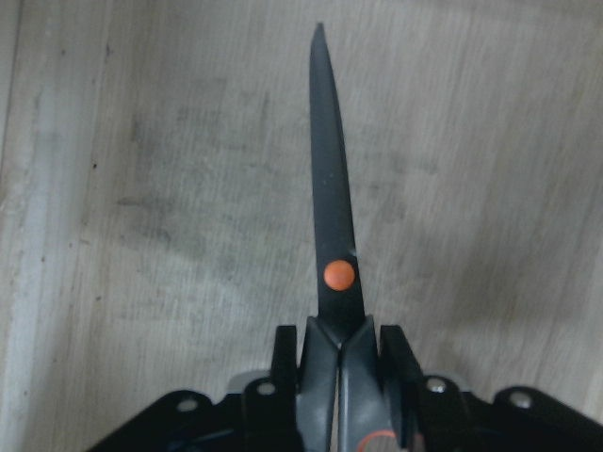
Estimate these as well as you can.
The distance between the lens and the spot at pixel (x=87, y=363) is 18.2 cm.
The direct distance between the spot at pixel (x=17, y=396) and the spot at pixel (x=69, y=298) works out to 3.9 cm.
A string stretched from the spot at pixel (x=399, y=72) to the spot at pixel (x=345, y=36) would measure 2.4 cm.
The spot at pixel (x=17, y=396) appears at a camera distance of 15.6 cm.
The estimated distance from the spot at pixel (x=87, y=363) to the spot at pixel (x=173, y=389) is 3.8 cm.
